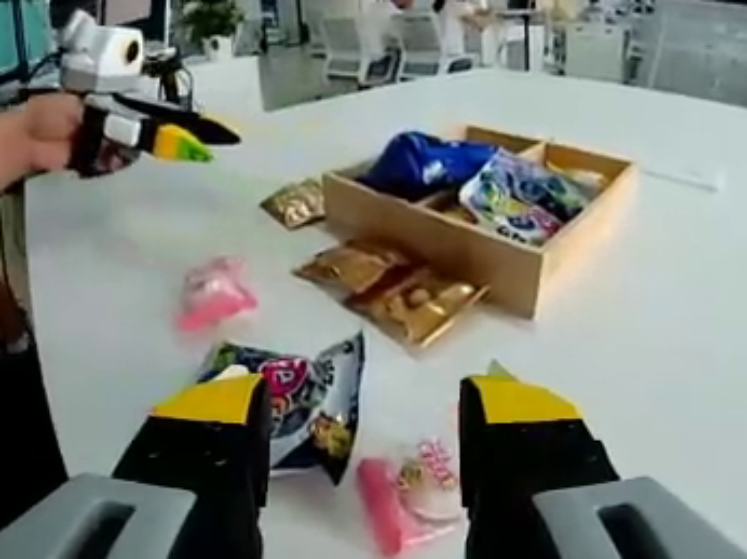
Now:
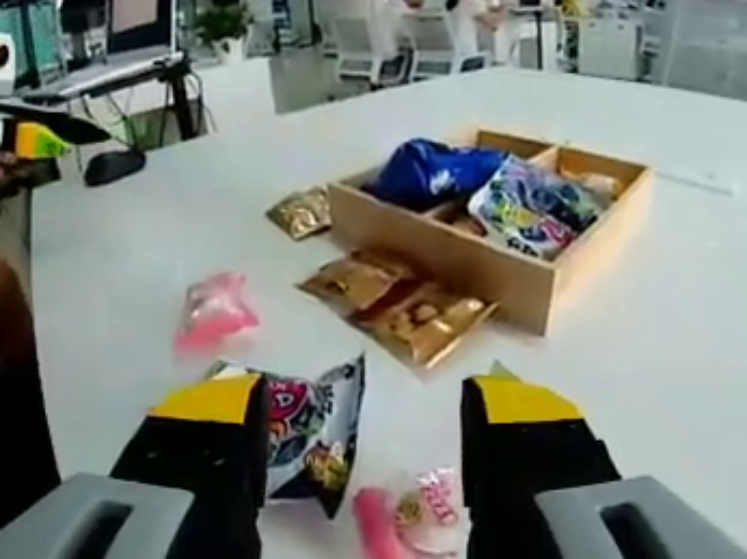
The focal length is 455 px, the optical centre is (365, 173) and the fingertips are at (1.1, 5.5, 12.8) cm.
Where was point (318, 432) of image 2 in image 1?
[320, 404]
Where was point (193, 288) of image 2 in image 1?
[191, 272]
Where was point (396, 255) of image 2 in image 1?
[389, 243]
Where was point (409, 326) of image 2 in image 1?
[403, 309]
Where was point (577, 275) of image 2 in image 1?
[564, 261]
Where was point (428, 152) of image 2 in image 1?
[422, 143]
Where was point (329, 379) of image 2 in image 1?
[329, 354]
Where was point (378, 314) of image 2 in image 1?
[374, 297]
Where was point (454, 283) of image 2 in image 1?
[446, 269]
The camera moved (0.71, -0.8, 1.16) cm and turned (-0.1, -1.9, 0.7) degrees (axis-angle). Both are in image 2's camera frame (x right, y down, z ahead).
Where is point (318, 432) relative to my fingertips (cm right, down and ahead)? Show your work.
Same point in image 1: (320, 404)
Lens distortion: too large to triangulate
Depth by eye ≈ 15.8 cm
Right of the camera ≈ -1.9 cm
Down from the camera ≈ 10.3 cm
Offset = (right, down, depth) - fingertips = (-1.9, 10.3, 15.8) - (1.1, 5.5, 12.8) = (-3.0, 4.8, 3.0) cm
Would closing now pinch that exact spot? no
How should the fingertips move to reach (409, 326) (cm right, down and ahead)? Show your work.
Same point in image 1: (403, 309)
Lens distortion: too large to triangulate
Depth by eye ≈ 24.4 cm
Right of the camera ≈ 2.4 cm
Down from the camera ≈ 8.6 cm
Offset = (right, down, depth) - fingertips = (2.4, 8.6, 24.4) - (1.1, 5.5, 12.8) = (1.3, 3.1, 11.6) cm
Would closing now pinch that exact spot? no
